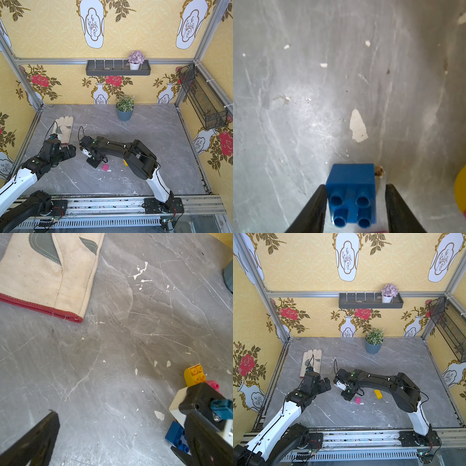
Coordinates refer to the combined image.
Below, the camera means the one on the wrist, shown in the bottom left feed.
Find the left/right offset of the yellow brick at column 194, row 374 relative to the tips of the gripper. The TCP must translate sideways to align with the yellow brick at column 194, row 374, by 14.2 cm to the right.
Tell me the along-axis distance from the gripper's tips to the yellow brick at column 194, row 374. The approach-axis offset between the TCP and the yellow brick at column 194, row 374 is 13.5 cm.
